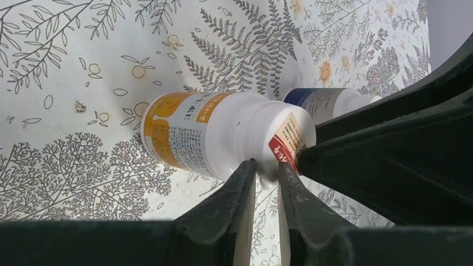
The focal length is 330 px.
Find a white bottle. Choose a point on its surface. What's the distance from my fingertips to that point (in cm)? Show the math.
Where the fingertips would meet: pixel (264, 168), depth: about 14.9 cm
White bottle: pixel (206, 131), depth: about 15.8 cm
Ahead = object depth - fingertip depth = 15.8 - 14.9 = 0.9 cm
Right of the fingertips: about -2.8 cm
Down from the fingertips: about -1.7 cm
Straight-line distance = sqrt(ahead^2 + right^2 + down^2) = sqrt(0.9^2 + (-2.8)^2 + (-1.7)^2) = 3.4 cm
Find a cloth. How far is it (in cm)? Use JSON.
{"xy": [94, 25], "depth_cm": 18.6}
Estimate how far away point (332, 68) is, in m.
0.369
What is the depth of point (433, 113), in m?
0.134
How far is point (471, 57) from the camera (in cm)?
15.7
